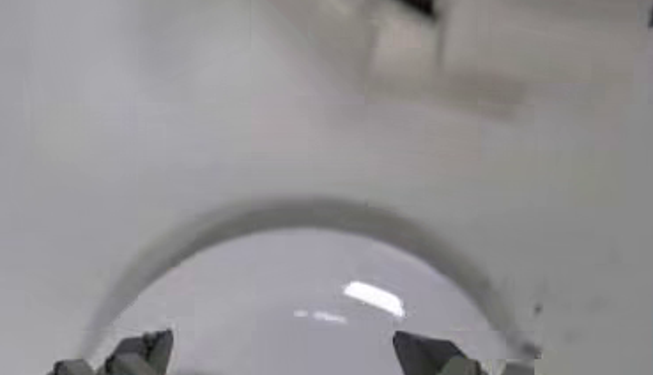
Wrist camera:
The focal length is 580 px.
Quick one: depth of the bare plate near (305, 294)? 0.393 meters
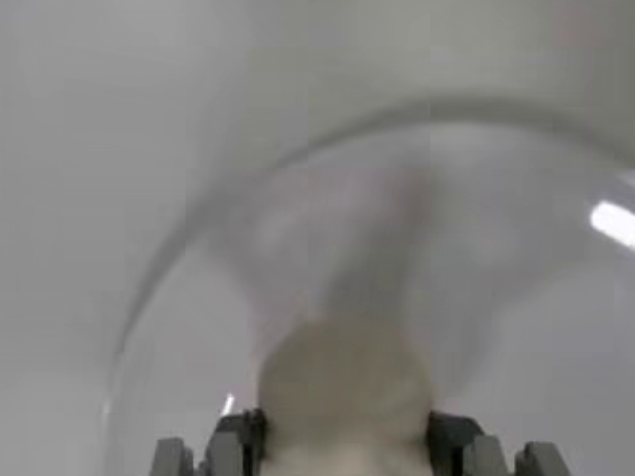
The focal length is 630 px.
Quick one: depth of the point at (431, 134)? 0.278 meters
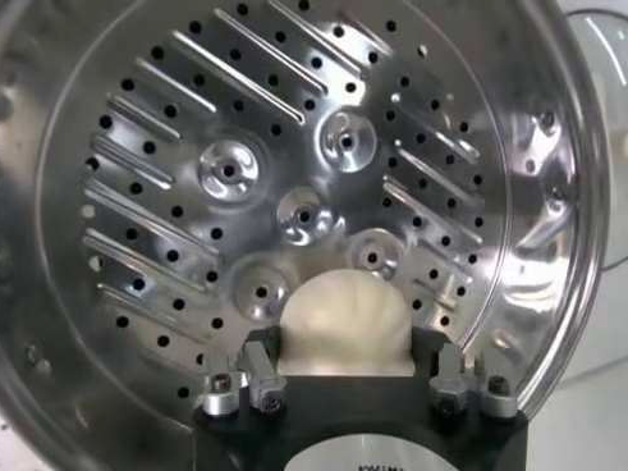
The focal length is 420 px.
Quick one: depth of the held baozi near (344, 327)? 0.218 meters
